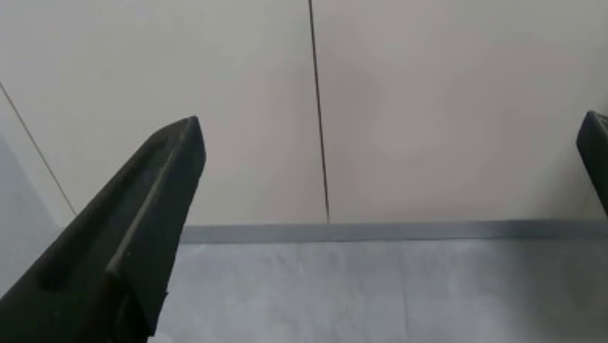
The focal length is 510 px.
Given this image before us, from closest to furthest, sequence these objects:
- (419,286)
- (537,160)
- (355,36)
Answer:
1. (355,36)
2. (537,160)
3. (419,286)

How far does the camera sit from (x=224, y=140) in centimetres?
74.0

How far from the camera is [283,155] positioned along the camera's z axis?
0.759 m

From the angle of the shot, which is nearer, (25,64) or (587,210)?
(25,64)

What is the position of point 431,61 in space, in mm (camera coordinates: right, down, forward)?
(164, -141, 627)

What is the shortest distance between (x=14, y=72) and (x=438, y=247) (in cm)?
72.4

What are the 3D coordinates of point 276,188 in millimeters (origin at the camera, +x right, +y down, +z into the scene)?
(-40, 26, 809)

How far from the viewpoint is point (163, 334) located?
87.8 cm

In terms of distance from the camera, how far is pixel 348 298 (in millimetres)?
886

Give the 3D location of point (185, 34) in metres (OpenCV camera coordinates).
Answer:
(-0.141, -0.166, 0.623)

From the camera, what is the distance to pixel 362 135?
2.367ft

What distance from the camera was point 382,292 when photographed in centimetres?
88.7

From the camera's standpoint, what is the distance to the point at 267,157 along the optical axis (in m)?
0.763

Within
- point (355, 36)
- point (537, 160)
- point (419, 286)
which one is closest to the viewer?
point (355, 36)

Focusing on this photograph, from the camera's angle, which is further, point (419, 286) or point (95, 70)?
point (419, 286)

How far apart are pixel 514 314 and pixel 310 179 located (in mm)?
414

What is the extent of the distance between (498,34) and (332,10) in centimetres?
20.6

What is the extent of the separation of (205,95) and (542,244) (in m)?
0.665

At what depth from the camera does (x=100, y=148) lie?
75.9 centimetres

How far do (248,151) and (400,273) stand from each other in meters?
0.367

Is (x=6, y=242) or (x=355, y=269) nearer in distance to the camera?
(x=6, y=242)

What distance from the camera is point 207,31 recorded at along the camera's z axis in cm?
61.8

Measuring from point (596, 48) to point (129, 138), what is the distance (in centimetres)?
64.0
